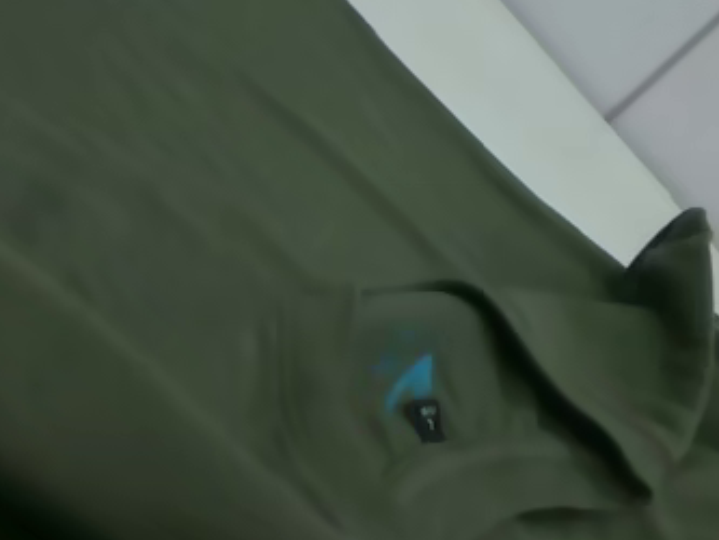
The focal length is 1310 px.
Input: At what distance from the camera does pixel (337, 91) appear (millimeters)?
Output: 576 mm
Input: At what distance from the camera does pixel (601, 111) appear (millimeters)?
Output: 967 mm
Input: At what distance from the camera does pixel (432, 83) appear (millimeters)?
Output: 699 mm
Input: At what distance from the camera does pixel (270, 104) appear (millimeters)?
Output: 515 mm
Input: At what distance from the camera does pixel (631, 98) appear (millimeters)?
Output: 958 mm
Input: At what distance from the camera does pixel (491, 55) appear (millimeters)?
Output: 846 mm
